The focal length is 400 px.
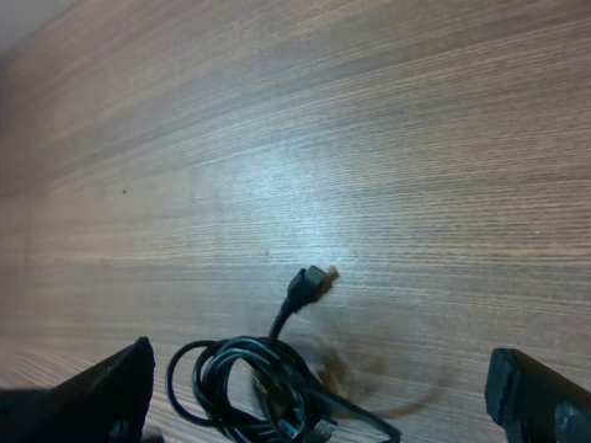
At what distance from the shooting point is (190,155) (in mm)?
432

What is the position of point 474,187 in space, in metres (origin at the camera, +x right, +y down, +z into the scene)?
(0.121, -0.023, 0.259)

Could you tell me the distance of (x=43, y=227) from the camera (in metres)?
0.61

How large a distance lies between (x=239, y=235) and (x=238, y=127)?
0.11 m

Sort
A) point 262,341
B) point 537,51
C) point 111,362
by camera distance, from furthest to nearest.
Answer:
point 262,341 > point 537,51 > point 111,362

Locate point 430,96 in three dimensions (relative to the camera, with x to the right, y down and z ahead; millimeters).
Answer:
(98, -91, 283)

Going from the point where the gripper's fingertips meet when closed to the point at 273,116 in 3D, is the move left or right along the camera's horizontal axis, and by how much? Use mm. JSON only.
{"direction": "left", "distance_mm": 26}

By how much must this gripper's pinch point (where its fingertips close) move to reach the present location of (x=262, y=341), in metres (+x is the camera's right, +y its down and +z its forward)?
(-0.031, 0.055, 0.207)

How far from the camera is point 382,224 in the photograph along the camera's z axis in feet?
0.97

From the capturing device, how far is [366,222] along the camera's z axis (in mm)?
304

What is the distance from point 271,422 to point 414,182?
0.706ft

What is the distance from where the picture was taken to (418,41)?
293 mm

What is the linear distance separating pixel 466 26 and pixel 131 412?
0.30 meters

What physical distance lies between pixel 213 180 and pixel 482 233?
260mm

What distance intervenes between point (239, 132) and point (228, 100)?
40 mm

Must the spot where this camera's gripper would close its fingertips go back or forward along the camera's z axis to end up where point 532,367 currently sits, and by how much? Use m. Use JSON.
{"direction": "back", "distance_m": 0.018}

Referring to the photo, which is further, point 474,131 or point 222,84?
point 222,84

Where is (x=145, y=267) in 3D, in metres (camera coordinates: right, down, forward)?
(-0.165, 0.051, 0.458)

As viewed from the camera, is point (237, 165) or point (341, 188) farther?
point (237, 165)

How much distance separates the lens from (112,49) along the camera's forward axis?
544 millimetres

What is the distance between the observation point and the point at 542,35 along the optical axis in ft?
0.80

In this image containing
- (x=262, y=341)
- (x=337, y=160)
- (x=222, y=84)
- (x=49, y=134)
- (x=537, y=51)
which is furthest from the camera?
(x=49, y=134)

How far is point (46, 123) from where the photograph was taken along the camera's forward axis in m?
0.64

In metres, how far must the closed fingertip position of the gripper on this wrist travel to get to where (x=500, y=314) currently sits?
0.20

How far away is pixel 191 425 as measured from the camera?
0.40 metres

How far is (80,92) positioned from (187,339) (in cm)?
39.7

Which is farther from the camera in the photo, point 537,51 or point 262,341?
point 262,341
